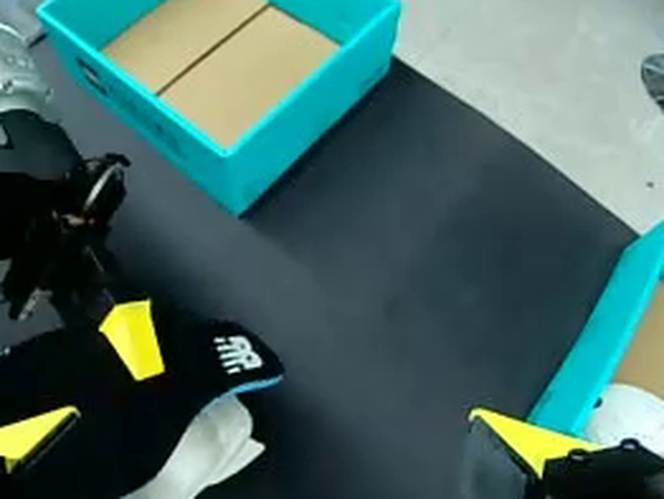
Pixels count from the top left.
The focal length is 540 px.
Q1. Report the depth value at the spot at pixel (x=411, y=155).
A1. Approximately 66.8cm.

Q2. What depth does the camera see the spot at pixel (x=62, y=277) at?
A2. Approximately 27.9cm.

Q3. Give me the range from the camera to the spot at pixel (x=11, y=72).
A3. Approximately 29.4cm.

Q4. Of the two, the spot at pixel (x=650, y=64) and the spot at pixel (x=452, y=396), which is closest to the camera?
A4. The spot at pixel (x=452, y=396).

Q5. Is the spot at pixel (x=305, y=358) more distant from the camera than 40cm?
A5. Yes.

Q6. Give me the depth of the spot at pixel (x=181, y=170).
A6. Approximately 64.4cm.

